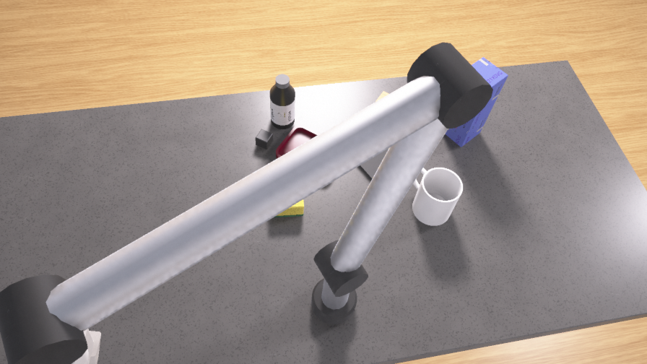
(1) Measure the cube @ [263, 139] to the mug @ [440, 189], straight line. Measure in mm. Tell me briefly.
Solution: approx 397 mm
(2) What depth does the camera see the cube @ [263, 139] at? Measure in mm. Answer in a sentence.
Solution: I'd say 1174 mm.
(3) How far back from the lens is the point at [524, 178]? Measure in mm. Answer in a sentence.
Solution: It's 1195 mm away.
